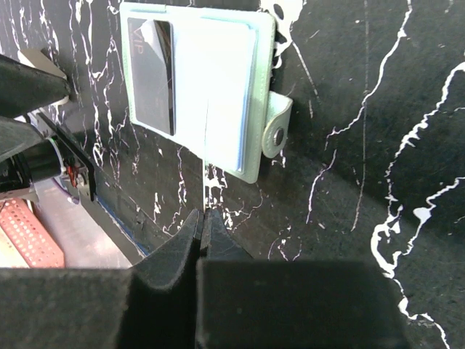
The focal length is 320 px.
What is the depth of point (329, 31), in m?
0.153
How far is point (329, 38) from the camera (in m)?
0.154
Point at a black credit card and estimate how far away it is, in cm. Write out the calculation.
Position in the image: (150, 34)
Opposite edges: (149, 20), (153, 127)
Span in pixels = √((153 − 149)² + (127 − 20)²) = 107 px
True span ≈ 8.4 cm
Depth = focal length × true span / span in pixels = 320 × 8.4 / 107 = 25.1 cm
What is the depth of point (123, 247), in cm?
45.5
